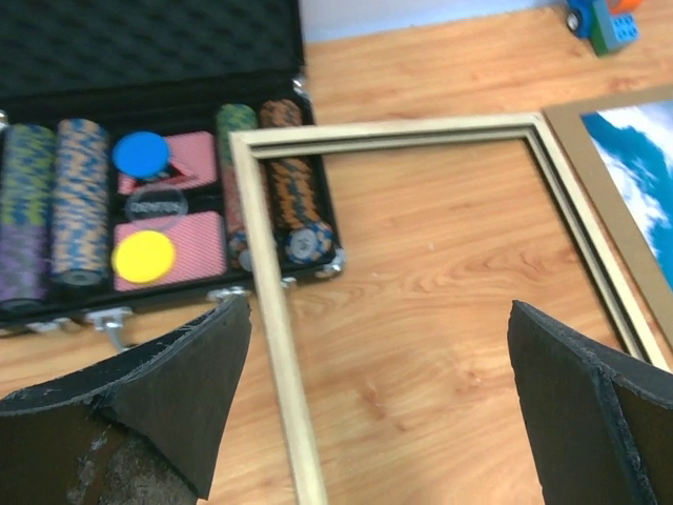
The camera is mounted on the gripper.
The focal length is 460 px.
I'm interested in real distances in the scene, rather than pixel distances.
Point (x=508, y=207) and point (x=650, y=23) are 0.386 m apart.
Checking point (x=650, y=23) against point (x=64, y=215), the one with less depth is point (x=64, y=215).
The straight-line distance between point (x=589, y=114) and point (x=354, y=108) is 0.278 m.
The range from the camera to point (x=354, y=108) is 0.515 m.
